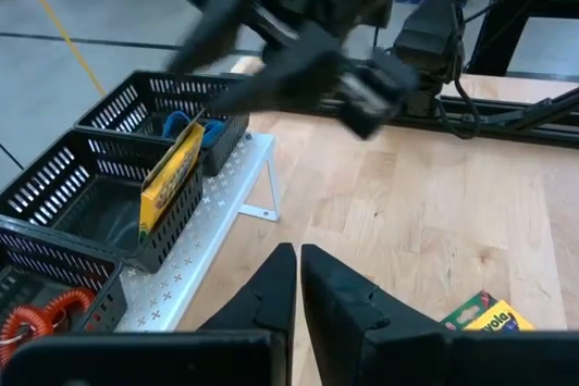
- Where in the image do you see the red coil, and how far from the camera (in cm)?
- [44, 314], 25.3 cm
